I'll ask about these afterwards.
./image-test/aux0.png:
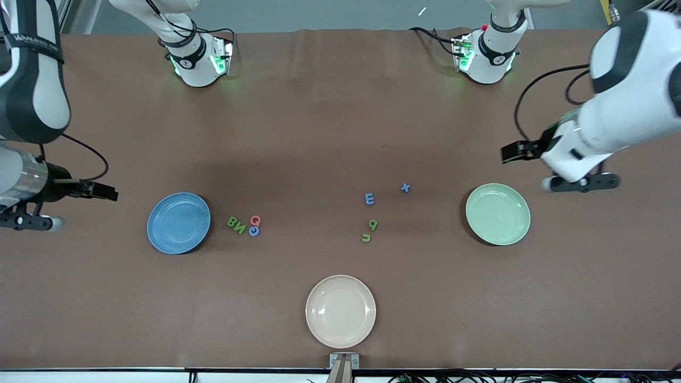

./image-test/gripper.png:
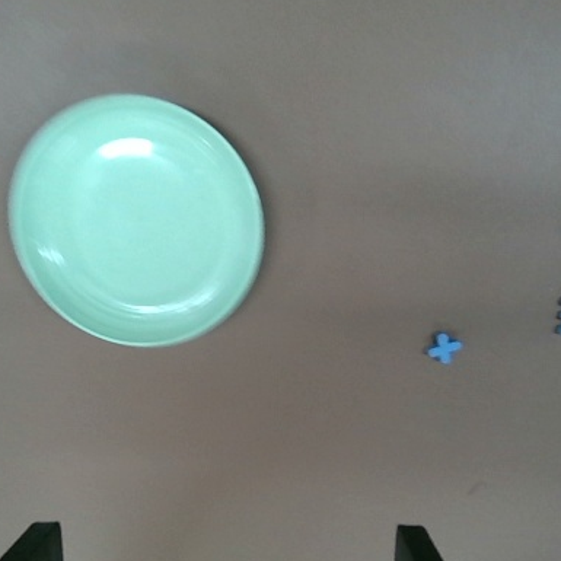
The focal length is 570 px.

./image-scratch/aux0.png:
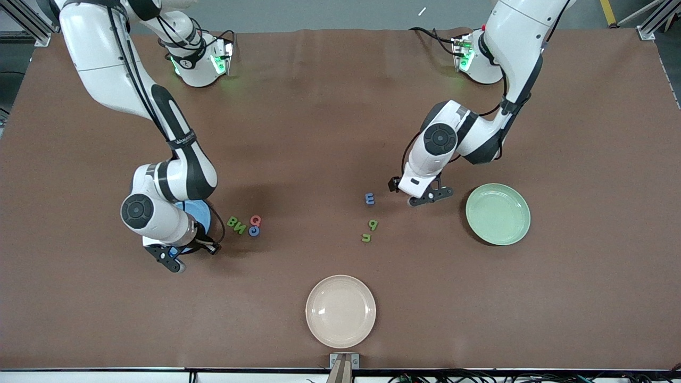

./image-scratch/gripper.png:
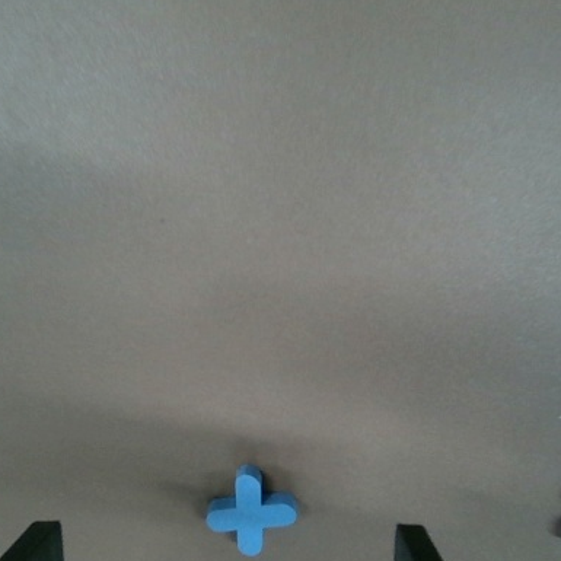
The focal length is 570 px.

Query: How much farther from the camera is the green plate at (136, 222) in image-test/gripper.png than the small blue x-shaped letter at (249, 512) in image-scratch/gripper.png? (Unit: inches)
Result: 11.2 inches
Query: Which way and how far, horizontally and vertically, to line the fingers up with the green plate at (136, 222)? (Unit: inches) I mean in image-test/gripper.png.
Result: left by 3.8 inches and up by 5.3 inches
